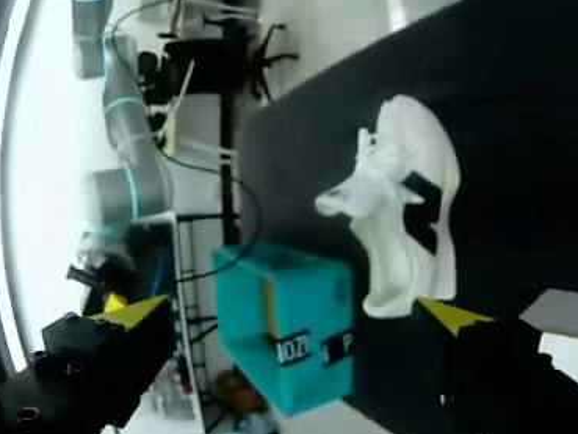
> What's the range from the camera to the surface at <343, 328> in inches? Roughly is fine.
~23 inches.
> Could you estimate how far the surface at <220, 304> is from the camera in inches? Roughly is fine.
~35 inches.
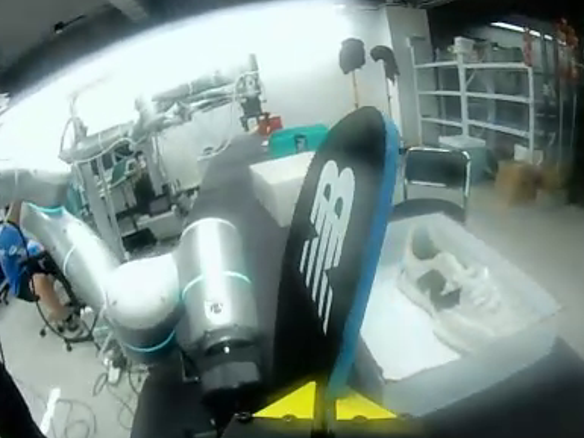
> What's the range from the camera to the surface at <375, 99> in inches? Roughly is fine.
~170 inches.
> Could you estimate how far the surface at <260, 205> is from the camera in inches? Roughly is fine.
~48 inches.
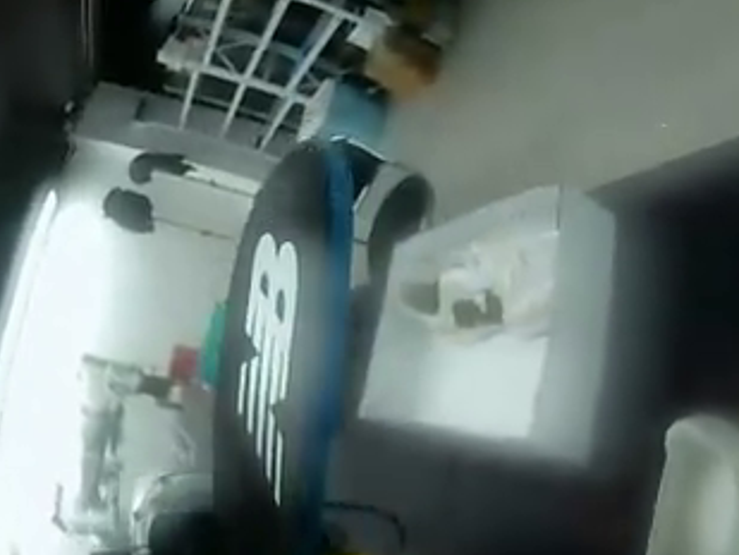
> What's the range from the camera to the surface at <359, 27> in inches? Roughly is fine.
~122 inches.
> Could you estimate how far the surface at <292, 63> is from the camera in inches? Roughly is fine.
~155 inches.
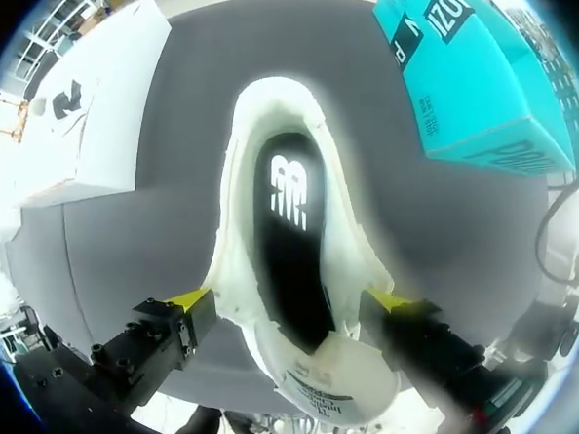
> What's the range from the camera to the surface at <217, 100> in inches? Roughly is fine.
~8 inches.
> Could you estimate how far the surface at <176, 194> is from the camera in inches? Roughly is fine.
~8 inches.
